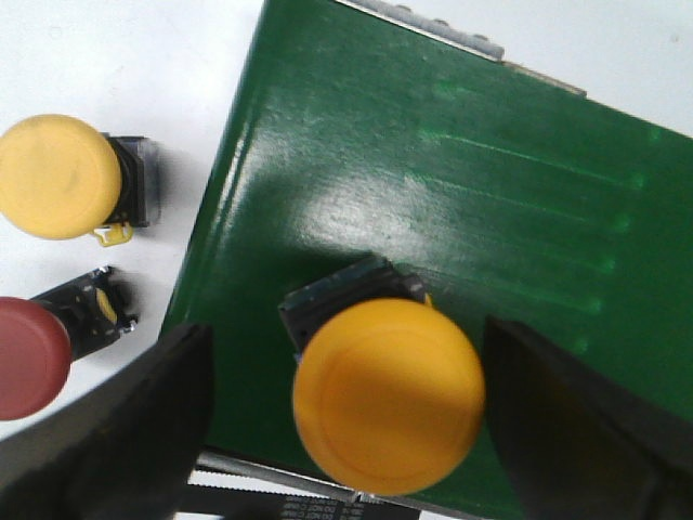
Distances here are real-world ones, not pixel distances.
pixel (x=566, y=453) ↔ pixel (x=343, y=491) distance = 4.5 inches
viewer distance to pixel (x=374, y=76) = 6.7 inches
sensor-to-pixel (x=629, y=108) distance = 10.1 inches
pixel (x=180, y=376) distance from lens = 3.9 inches
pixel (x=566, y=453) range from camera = 3.4 inches
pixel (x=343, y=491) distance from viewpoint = 7.1 inches
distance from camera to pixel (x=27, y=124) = 6.4 inches
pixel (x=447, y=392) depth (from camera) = 4.4 inches
